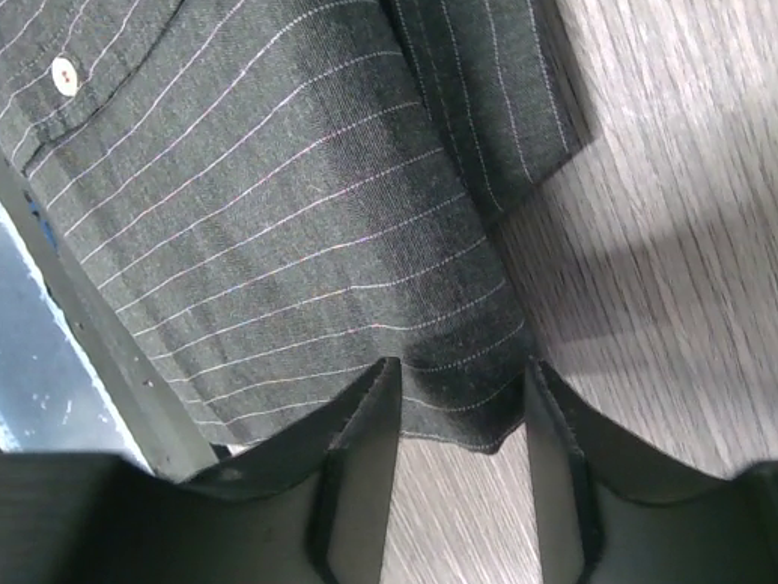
side shift to align with the white button at x=65, y=74: left: 12.7 cm
the white button at x=65, y=74 approach depth from the jaw tips: 9.3 cm
